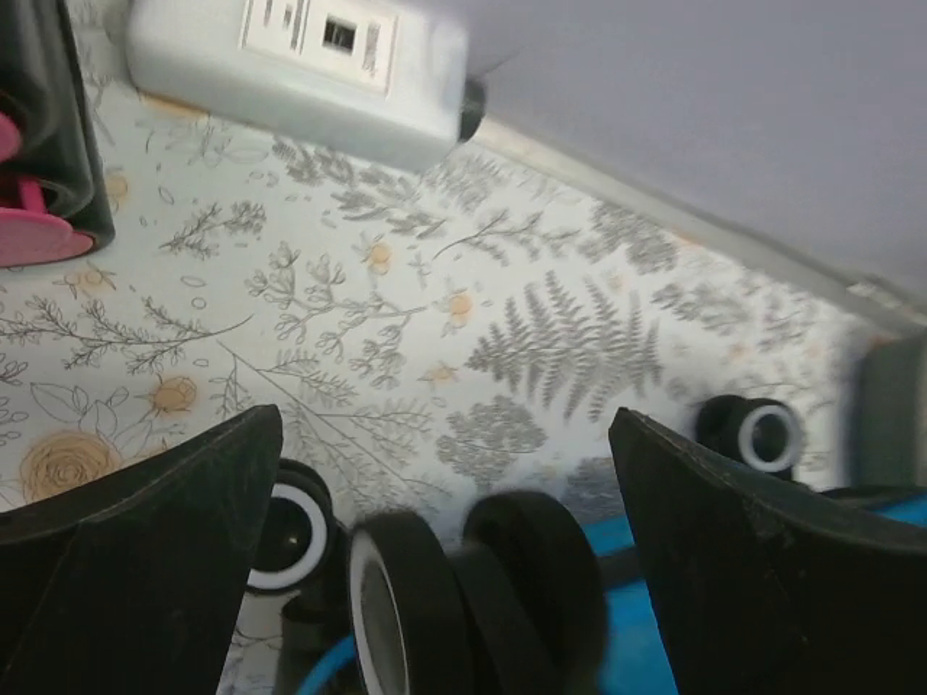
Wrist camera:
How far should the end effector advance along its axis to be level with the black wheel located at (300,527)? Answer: Around 2.8 centimeters to go.
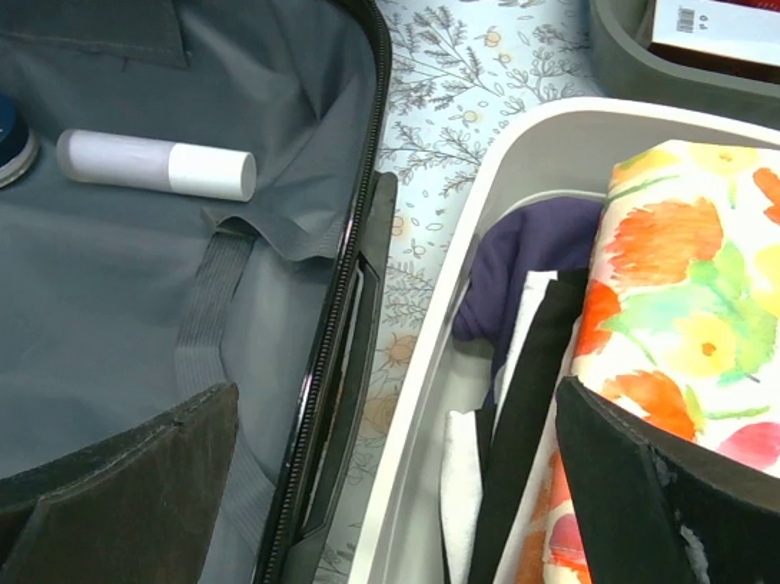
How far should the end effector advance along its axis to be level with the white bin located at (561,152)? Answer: Around 19.4 centimeters to go.
